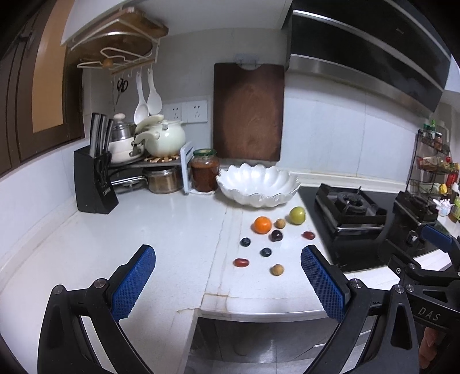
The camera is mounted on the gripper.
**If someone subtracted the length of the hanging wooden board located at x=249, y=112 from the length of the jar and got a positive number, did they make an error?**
yes

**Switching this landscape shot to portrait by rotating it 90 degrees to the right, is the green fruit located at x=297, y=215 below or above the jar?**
below

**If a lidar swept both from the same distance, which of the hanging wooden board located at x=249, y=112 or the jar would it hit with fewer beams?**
the jar

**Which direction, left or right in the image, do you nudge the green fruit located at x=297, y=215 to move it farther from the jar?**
right

